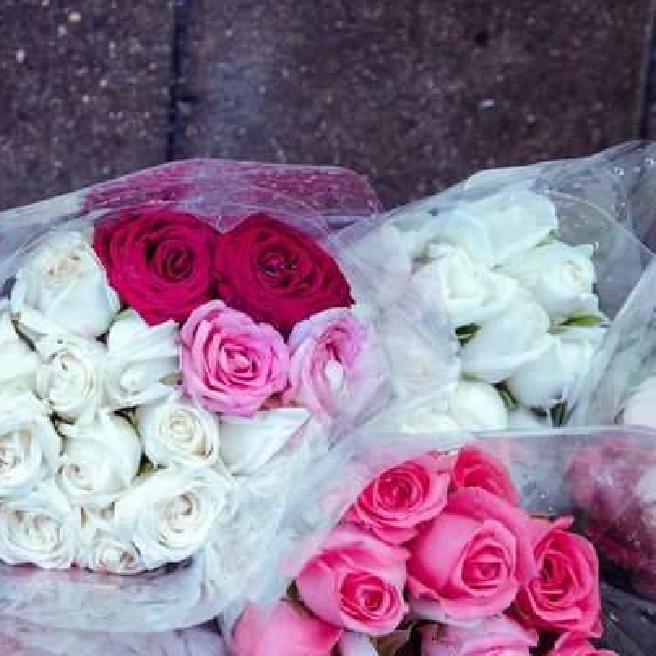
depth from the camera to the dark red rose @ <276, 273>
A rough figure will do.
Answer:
approx. 76 cm
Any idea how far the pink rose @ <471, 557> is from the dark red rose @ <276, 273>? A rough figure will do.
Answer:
approx. 16 cm
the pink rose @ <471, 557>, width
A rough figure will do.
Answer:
approx. 6 cm
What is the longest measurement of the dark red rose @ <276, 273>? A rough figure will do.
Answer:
approx. 7 cm
